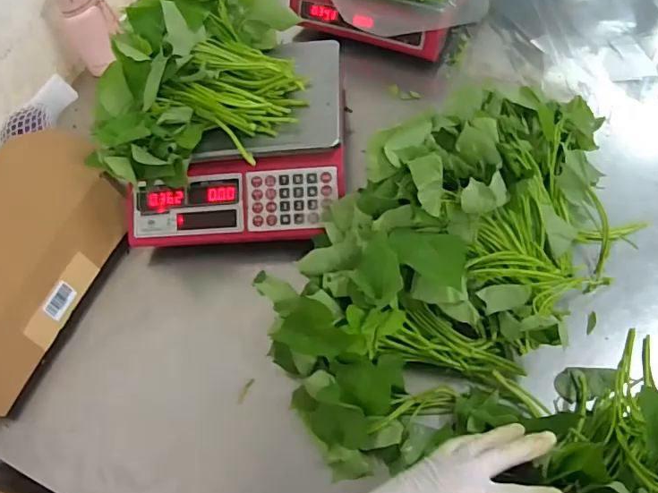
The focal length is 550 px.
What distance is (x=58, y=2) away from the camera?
87.2 centimetres

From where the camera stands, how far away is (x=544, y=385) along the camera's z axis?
59.7 cm

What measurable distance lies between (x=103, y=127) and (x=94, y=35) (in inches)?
16.87

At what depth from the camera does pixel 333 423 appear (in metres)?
0.568

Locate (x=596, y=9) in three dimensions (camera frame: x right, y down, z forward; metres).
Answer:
(0.553, -0.490, 0.963)

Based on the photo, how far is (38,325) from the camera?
26.14 inches

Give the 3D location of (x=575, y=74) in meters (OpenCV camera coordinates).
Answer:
(0.435, -0.304, 0.870)

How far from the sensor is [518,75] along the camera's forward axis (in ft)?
2.896

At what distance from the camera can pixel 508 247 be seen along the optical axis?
2.025 ft

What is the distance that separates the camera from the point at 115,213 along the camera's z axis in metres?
0.749

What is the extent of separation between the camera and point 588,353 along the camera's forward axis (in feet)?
2.011

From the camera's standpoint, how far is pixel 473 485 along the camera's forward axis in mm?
356

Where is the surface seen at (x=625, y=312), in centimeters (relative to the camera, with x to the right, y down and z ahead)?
(38.3, 8.6, 63.5)
